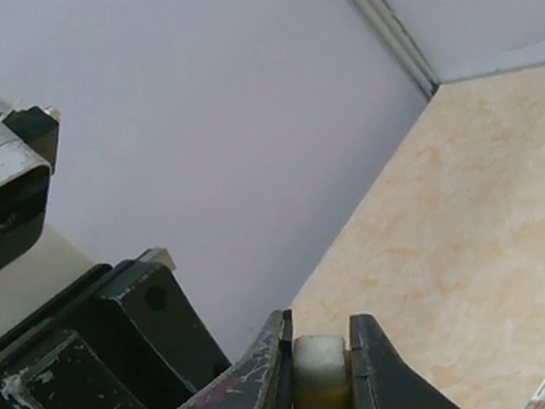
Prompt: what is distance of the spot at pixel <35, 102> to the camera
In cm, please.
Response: 73.9cm.

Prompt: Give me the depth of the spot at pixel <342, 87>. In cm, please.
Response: 94.1cm.

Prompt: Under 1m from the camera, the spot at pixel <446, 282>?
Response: Yes.

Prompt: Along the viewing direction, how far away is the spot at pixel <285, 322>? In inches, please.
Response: 5.5in.

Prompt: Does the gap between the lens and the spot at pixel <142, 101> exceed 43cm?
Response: Yes.

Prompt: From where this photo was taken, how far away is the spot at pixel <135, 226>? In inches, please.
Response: 31.3in.

